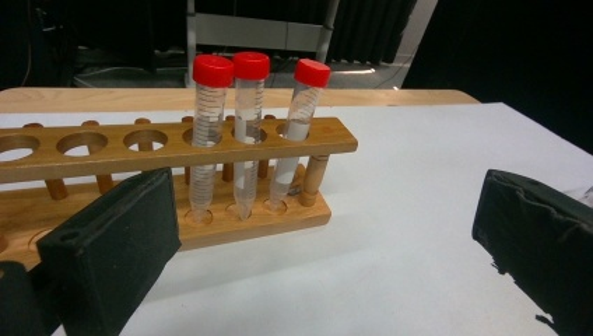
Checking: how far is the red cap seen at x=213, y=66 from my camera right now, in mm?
approx. 153 mm
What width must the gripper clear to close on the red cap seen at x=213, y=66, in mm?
approx. 20 mm
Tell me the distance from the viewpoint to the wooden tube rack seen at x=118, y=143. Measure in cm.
approx. 16.3 cm
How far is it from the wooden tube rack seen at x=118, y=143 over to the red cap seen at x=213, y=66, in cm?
approx. 6.7 cm
